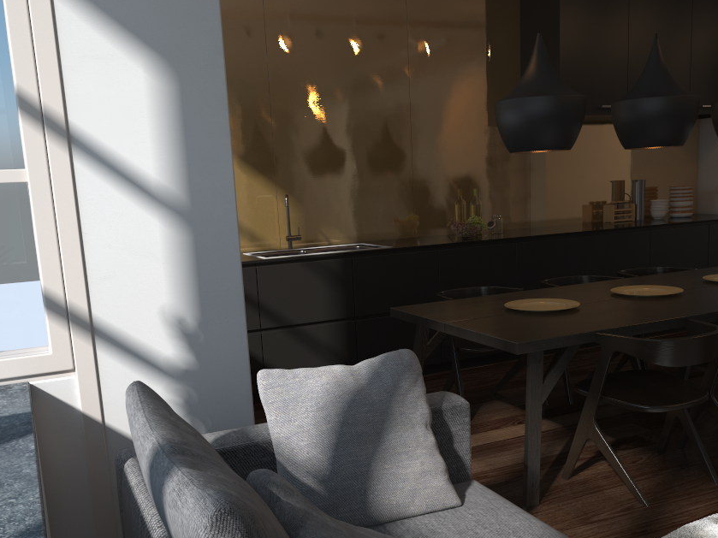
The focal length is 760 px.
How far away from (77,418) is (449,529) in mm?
1105

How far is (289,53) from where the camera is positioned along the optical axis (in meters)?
5.28

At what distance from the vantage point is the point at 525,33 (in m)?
5.96

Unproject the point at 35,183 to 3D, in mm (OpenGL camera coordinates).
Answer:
(-866, 227, -2069)

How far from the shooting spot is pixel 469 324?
3.29 meters

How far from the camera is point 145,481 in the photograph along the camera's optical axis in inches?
55.3

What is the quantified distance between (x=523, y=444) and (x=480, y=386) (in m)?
1.11

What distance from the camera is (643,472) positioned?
324cm

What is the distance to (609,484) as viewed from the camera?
3134 mm

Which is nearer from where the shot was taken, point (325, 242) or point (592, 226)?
point (325, 242)

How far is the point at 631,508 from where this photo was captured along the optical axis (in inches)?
114

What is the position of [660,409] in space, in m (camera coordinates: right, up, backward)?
(1.18, -0.55, -2.91)

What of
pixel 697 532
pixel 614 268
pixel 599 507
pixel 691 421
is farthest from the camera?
pixel 614 268

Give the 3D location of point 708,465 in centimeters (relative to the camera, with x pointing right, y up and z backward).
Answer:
(148, -83, -312)

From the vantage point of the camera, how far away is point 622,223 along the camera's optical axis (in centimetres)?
615

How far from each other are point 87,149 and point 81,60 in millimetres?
233

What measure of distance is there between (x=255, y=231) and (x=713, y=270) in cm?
297

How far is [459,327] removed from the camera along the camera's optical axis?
10.7 ft

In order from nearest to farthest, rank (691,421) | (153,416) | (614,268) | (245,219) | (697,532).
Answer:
(153,416) < (697,532) < (691,421) < (245,219) < (614,268)

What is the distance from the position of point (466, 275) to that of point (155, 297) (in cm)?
324

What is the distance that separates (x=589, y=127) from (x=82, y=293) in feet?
17.0

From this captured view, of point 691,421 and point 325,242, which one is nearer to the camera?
point 691,421

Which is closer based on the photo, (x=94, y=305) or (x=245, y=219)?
(x=94, y=305)
